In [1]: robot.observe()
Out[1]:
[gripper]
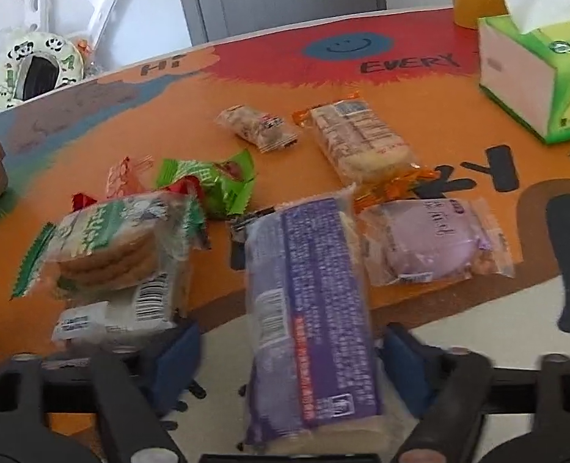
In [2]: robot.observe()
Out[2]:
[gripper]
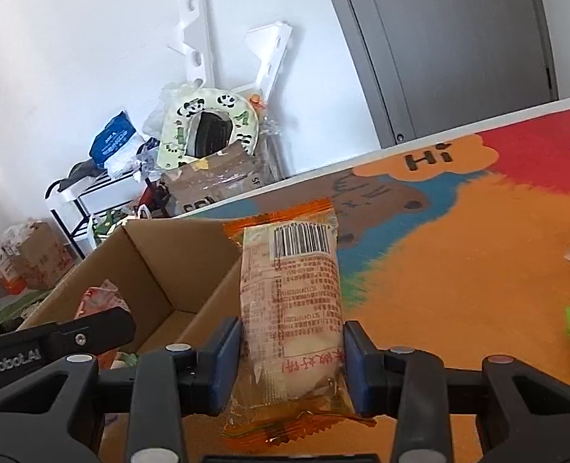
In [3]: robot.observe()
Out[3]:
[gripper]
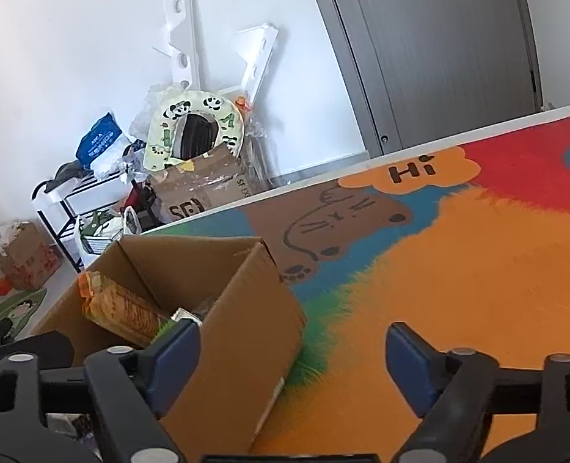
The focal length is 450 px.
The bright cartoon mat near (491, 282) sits 12.7 inches from the camera.
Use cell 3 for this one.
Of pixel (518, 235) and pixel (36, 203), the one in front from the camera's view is pixel (518, 235).
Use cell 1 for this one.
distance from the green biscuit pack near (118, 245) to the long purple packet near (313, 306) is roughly 3.1 inches
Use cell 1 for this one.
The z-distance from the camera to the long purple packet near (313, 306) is 5.2 inches.
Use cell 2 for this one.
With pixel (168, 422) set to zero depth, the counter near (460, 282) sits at 9.6 inches.
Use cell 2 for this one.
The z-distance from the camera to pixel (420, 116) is 74.3 inches.
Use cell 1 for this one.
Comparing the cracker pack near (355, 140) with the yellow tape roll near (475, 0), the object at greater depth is the yellow tape roll.
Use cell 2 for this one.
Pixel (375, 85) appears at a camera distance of 72.3 inches.
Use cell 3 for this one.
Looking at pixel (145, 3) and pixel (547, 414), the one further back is pixel (145, 3).
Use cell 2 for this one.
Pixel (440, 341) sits 10.9 inches from the camera.
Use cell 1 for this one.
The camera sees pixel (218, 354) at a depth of 7.1 inches.
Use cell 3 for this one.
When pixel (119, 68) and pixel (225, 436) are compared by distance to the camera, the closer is pixel (225, 436).
